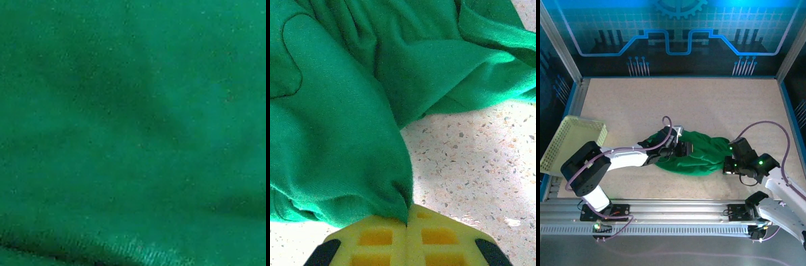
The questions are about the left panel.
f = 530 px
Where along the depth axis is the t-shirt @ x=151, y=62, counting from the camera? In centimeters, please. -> 13.3 centimeters
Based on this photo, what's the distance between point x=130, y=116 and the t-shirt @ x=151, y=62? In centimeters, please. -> 1.5 centimeters
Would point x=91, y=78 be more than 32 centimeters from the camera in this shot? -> no
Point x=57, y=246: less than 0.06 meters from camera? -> no
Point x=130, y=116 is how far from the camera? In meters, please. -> 0.131 meters
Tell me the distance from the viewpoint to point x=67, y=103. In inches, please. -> 5.0 inches
